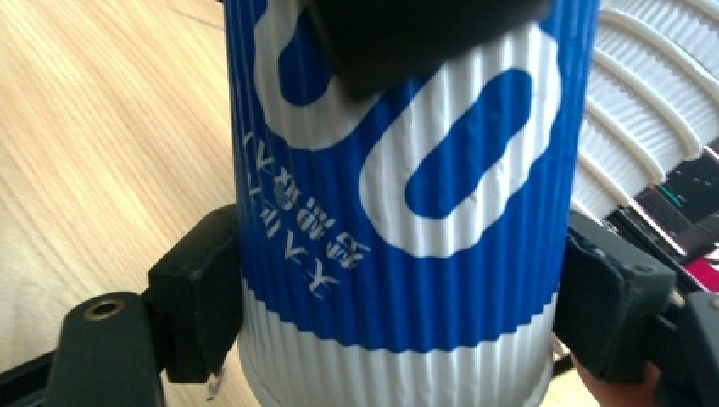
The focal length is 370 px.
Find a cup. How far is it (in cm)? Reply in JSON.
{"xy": [399, 255], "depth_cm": 5.3}
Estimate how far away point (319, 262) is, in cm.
5.6
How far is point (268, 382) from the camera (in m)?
0.07
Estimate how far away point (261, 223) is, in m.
0.06
